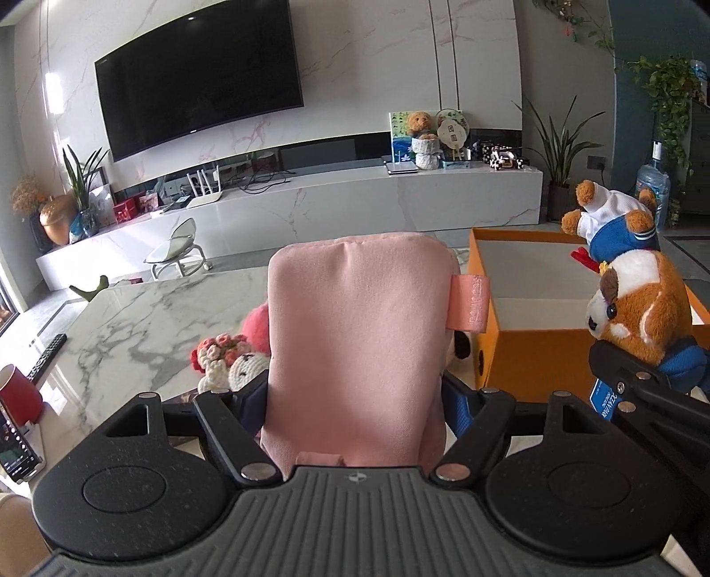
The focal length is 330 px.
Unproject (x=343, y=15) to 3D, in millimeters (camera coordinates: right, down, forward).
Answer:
(-65, -1396, 1207)

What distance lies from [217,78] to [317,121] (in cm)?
58.3

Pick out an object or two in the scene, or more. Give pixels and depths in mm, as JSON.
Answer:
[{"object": "pink pouch", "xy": [360, 337], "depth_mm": 118}]

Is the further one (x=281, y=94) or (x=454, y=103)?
(x=454, y=103)

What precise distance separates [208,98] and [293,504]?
1.795m

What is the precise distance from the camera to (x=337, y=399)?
0.380 feet

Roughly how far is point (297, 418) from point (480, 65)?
6.184ft

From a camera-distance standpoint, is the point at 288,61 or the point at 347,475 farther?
the point at 288,61

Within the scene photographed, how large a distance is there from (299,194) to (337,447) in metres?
1.519

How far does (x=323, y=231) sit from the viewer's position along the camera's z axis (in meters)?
1.615

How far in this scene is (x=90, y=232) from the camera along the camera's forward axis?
5.234 ft

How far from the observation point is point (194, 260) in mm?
1577

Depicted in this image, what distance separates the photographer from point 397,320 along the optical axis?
0.376 feet

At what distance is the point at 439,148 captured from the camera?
1495 millimetres

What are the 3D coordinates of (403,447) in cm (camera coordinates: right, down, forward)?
(1.6, 5.3, 10.8)

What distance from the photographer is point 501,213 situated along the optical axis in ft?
5.143

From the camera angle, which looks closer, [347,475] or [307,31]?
[347,475]

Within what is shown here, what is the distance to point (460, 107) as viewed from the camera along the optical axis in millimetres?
1488
